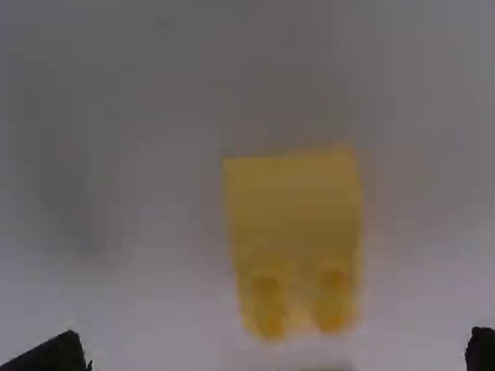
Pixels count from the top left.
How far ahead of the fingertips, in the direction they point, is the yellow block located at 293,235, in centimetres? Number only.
2.1
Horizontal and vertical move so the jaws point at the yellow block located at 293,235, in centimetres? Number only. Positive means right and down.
[+0.4, -2.0]
